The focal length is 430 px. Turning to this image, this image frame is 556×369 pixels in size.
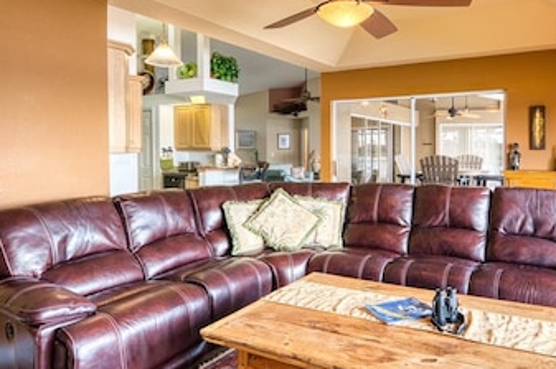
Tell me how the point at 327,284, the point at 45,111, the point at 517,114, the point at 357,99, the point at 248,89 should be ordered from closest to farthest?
the point at 327,284 < the point at 45,111 < the point at 517,114 < the point at 357,99 < the point at 248,89

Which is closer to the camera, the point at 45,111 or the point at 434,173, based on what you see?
the point at 45,111

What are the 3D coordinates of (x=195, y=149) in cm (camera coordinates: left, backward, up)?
(122, -691, 58)

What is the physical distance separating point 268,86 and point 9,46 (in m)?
6.95

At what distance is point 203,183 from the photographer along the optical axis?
554 cm

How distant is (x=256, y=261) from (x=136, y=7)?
230 centimetres

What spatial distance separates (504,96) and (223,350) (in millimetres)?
4133

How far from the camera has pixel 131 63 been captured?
432cm

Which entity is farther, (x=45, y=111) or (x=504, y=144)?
(x=504, y=144)

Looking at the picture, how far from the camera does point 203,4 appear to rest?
148 inches

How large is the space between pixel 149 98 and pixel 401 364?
7845 mm

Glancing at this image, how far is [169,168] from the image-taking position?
797cm

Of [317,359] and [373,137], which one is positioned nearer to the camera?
[317,359]

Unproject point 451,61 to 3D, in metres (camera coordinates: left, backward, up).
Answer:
(-2.23, -5.05, 1.57)

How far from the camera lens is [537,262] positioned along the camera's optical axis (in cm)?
281

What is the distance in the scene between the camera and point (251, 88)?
32.1 feet

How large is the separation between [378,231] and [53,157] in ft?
8.21

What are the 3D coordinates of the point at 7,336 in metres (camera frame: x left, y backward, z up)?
(1.28, -2.35, -0.73)

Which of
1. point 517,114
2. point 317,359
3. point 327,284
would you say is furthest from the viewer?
point 517,114

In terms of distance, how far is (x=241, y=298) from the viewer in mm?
2839

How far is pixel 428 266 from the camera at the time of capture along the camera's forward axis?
2.85m

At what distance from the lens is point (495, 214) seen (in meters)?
3.14

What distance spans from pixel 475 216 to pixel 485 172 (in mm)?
2878
